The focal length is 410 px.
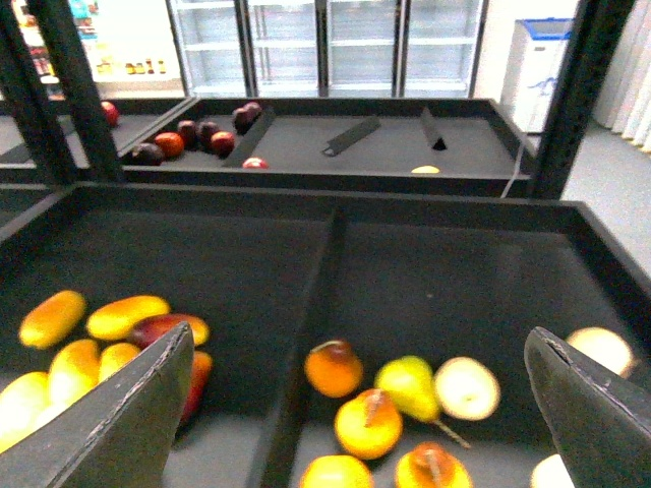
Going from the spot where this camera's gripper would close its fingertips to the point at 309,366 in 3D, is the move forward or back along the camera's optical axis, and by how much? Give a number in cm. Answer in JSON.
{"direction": "forward", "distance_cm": 45.2}

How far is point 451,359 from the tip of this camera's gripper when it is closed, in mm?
567

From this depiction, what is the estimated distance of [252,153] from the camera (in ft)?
4.837

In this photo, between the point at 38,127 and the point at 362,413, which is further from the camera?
the point at 38,127

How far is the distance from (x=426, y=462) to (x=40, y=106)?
3.745 feet

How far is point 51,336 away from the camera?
650 millimetres

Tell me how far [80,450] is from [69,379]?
58.4 cm

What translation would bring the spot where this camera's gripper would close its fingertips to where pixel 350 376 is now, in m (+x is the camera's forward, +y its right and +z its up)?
(0.447, 0.025, -0.150)

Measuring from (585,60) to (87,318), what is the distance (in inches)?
39.97

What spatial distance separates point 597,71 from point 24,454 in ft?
3.155

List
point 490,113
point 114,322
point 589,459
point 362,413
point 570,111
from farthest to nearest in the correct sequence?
point 490,113
point 570,111
point 114,322
point 362,413
point 589,459

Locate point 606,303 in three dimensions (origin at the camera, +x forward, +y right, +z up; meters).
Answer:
(0.712, 0.498, -0.097)

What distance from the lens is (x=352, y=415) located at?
48.7cm

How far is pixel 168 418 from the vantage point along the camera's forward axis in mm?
85

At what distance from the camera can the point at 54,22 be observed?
0.831m

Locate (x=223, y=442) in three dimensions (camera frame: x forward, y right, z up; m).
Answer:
(0.499, -0.127, -0.241)

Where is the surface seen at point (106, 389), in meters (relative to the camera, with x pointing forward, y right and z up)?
(0.073, -0.040, -0.026)

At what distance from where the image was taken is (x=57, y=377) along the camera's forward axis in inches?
21.25

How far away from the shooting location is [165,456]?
0.087 metres

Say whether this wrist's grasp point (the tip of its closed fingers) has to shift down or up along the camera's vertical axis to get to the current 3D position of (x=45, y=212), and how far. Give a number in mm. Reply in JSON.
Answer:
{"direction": "up", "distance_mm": 105}

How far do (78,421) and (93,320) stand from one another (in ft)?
2.180

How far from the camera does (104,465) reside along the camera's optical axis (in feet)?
0.216

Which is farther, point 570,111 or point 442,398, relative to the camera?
point 570,111

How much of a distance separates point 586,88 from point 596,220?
25.9 centimetres

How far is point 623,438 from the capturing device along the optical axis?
0.071 m

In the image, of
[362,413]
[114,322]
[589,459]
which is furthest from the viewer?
[114,322]
